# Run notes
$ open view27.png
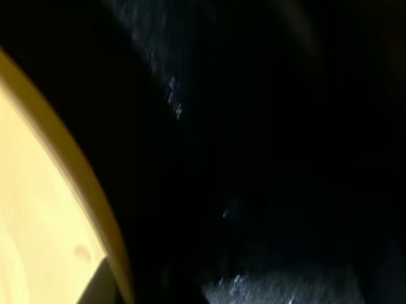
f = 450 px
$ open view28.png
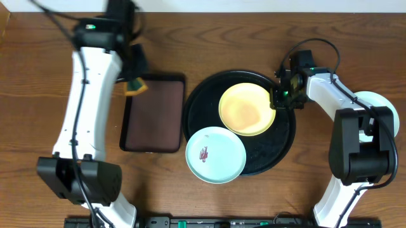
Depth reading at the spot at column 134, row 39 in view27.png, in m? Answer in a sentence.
From the lens, the spot at column 134, row 39 in view27.png is about 0.079 m away.
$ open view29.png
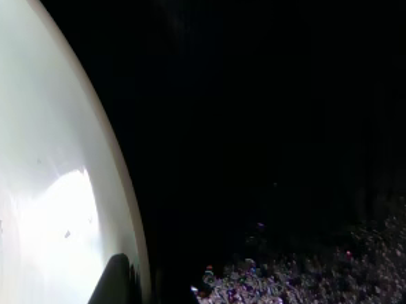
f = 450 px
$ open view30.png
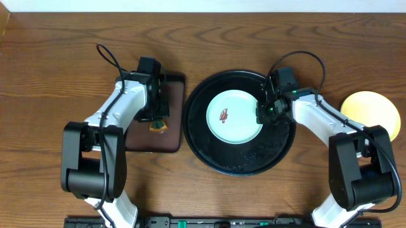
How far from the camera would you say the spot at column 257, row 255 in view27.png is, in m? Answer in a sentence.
Relative to the camera, the spot at column 257, row 255 in view27.png sits at a depth of 0.092 m.
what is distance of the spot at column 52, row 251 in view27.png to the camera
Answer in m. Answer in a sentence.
From where the picture was taken, the spot at column 52, row 251 in view27.png is about 0.095 m away.
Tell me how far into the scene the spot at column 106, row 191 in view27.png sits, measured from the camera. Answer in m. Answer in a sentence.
The camera is separated from the spot at column 106, row 191 in view27.png by 0.089 m.
